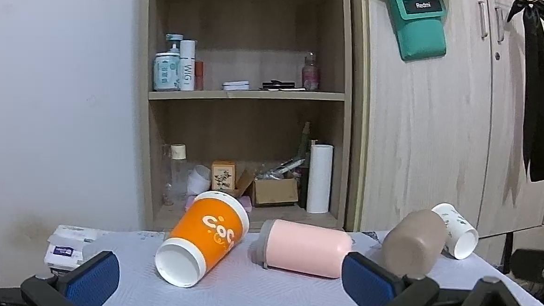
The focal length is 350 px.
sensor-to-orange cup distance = 40 cm
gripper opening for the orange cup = 7 cm
